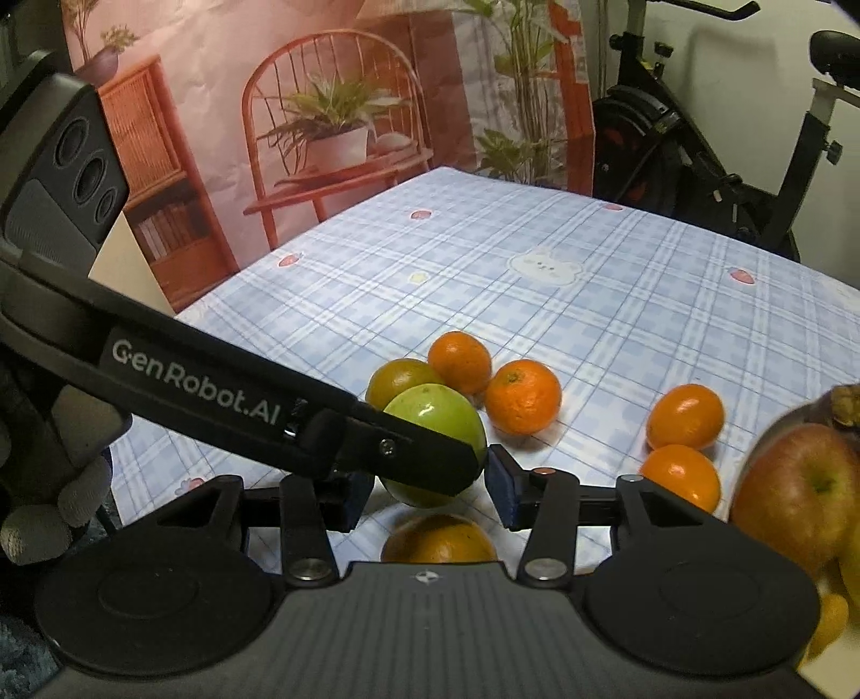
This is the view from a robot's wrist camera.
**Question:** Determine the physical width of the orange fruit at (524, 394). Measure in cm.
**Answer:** 3.8 cm

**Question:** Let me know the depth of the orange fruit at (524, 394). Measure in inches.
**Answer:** 7.4 in

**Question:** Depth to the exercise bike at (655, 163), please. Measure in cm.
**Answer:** 91.0 cm

